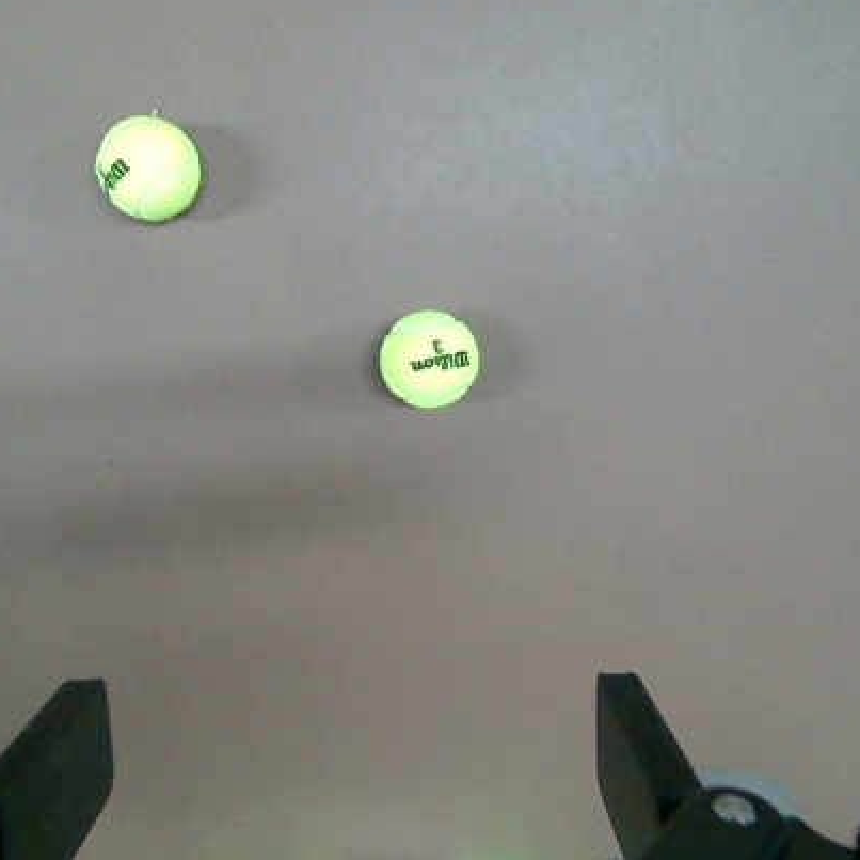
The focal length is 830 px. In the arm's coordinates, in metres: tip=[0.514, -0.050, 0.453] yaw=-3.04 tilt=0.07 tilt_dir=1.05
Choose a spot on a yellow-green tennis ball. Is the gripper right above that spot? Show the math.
Yellow-green tennis ball: pixel (430, 353)
Where the gripper would land: (411, 375)
Offset right in the image ≈ 0.013 m
Offset up in the image ≈ 0.015 m
Image right, in the arm's axes = (cos(yaw), sin(yaw)) = (cos(-3.04), sin(-3.04)) = (-0.995, -0.101)
Image up, in the arm's axes = (-sin(yaw), cos(yaw)) = (0.101, -0.995)
Move = offset right × image right + offset up × image up = 0.013 × (-0.995, -0.101) + 0.015 × (0.101, -0.995) = (-0.011, -0.016) m
Goal = tip + move = (0.514, -0.050) + (-0.011, -0.016) = (0.503, -0.066) m
Distance to move = √((-0.011)² + (-0.016)²) = 0.019 m
Lined up (within 0.02 m)? 0.019 < 0.02, so yes
